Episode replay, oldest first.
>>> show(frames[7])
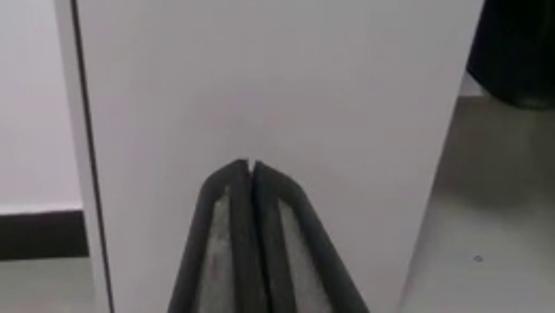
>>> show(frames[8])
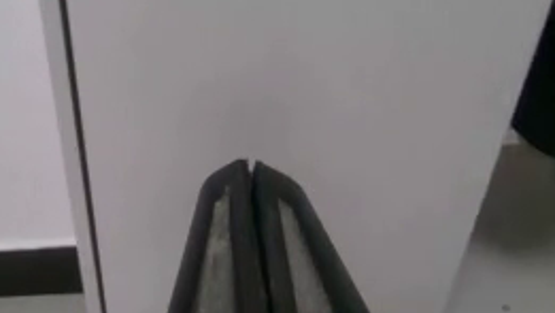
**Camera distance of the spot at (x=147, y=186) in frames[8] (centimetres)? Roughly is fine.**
38 cm

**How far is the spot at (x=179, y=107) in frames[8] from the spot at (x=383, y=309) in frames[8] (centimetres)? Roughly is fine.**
22 cm

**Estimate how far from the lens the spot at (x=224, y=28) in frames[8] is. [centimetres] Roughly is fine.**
34 cm

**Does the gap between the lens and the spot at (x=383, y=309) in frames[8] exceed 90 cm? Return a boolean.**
False

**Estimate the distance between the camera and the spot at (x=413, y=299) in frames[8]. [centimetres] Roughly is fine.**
49 cm

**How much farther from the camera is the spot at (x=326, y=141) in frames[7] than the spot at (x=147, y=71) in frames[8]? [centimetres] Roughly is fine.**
13 cm

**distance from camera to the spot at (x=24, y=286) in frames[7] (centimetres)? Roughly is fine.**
79 cm

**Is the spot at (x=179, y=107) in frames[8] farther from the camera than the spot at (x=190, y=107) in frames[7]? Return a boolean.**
False

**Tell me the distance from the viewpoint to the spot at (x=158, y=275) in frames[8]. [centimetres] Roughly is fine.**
42 cm

